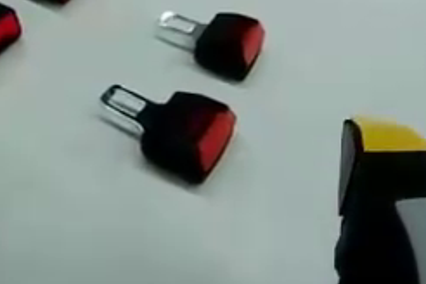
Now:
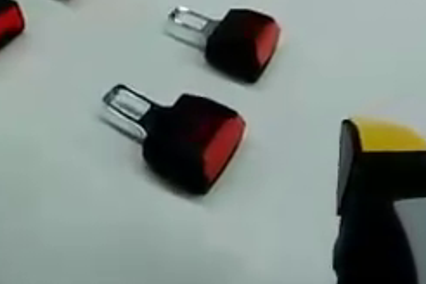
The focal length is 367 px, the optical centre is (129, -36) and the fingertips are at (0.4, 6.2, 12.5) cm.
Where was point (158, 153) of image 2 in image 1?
[155, 147]
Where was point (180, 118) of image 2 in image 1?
[175, 114]
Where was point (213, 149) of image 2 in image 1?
[207, 142]
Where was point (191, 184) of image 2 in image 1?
[188, 174]
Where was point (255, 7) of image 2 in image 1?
[241, 11]
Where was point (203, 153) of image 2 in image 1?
[198, 145]
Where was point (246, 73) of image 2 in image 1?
[234, 72]
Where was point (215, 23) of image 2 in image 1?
[203, 26]
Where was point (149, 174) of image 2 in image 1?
[147, 166]
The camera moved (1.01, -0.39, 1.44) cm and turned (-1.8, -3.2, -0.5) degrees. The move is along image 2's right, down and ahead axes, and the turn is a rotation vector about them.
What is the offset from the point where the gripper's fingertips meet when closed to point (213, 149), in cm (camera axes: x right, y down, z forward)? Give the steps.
Same point in image 1: (207, 142)
Lens distortion: too large to triangulate
Depth ≈ 18.4 cm
Right of the camera ≈ 4.7 cm
Down from the camera ≈ 10.4 cm
Offset = (right, down, depth) − fingertips = (4.7, 10.4, 18.4) − (0.4, 6.2, 12.5) = (4.3, 4.2, 5.9) cm
Between the fingers? no
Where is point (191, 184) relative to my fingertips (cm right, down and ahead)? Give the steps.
Same point in image 1: (188, 174)
Lens distortion: too large to triangulate
Depth ≈ 18.2 cm
Right of the camera ≈ 3.5 cm
Down from the camera ≈ 12.7 cm
Offset = (right, down, depth) − fingertips = (3.5, 12.7, 18.2) − (0.4, 6.2, 12.5) = (3.1, 6.5, 5.7) cm
Between the fingers? no
